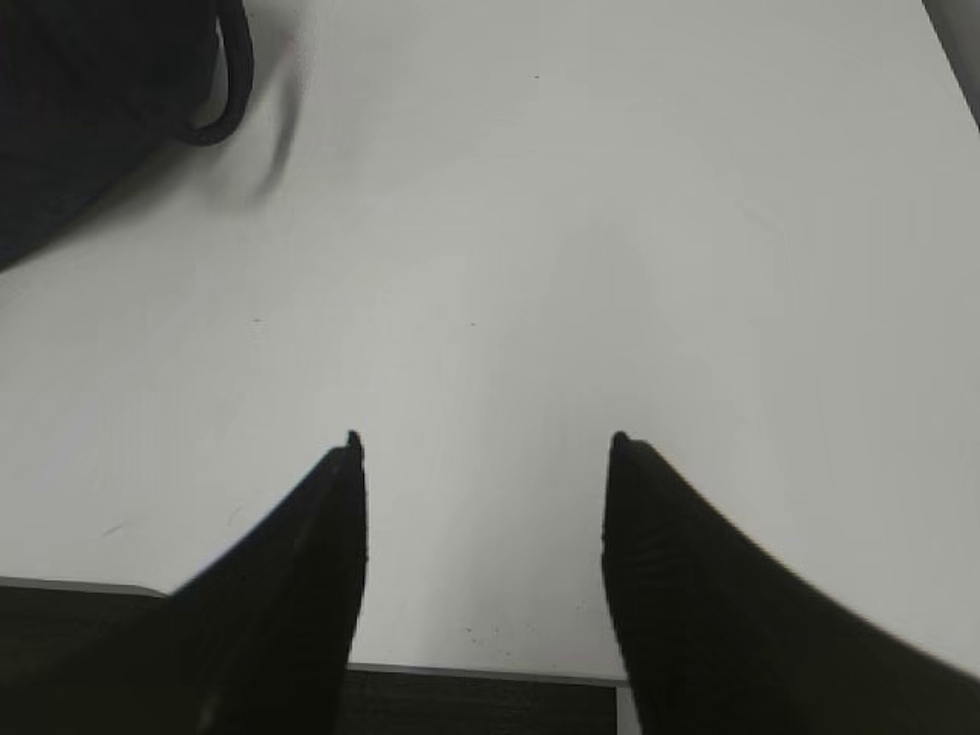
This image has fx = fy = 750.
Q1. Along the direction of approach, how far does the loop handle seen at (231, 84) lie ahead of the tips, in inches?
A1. 12.7

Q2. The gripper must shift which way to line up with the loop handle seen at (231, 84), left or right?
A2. left

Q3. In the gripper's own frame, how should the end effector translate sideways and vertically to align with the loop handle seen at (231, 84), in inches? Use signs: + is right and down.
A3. -5.0, -1.2

